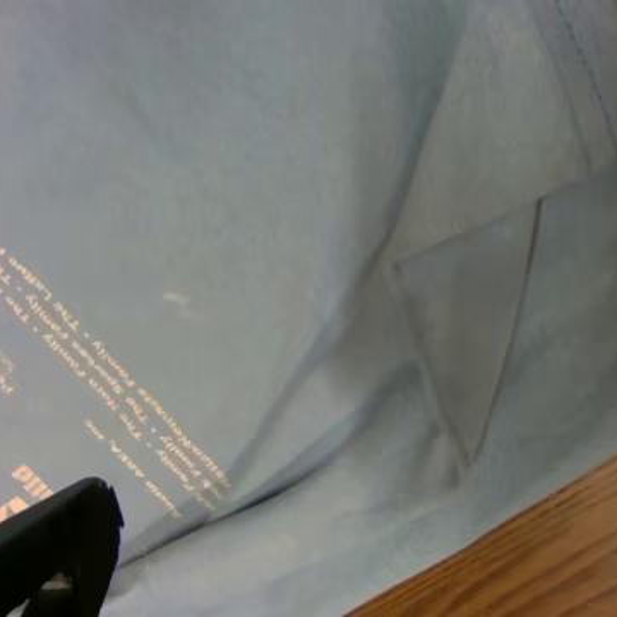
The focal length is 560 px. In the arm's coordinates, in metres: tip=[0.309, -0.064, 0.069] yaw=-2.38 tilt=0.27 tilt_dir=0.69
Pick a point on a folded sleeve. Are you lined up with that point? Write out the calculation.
Folded sleeve: at (494, 326)
Spot straight below the gripper: (448, 326)
Gap right in the picture ≈ 0.013 m
Gap up in the picture ≈ 0.002 m
Picture right, in the arm's axes = (cos(yaw), sin(yaw)) = (cos(-2.38), sin(-2.38)) = (-0.724, -0.690)
Picture up, in the arm's axes = (-sin(yaw), cos(yaw)) = (0.690, -0.724)
Move = gap right * picture right + gap up * picture up = 0.013 * (-0.724, -0.690) + 0.002 * (0.690, -0.724) = (-0.008, -0.010) m
Goal = tip + move = (0.309, -0.064) + (-0.008, -0.010) = (0.301, -0.074) m
Length of the move = sqrt((-0.008)^2 + (-0.010)^2) = 0.013 m
Lined up (within 0.02 m)? 0.013 < 0.02, so yes
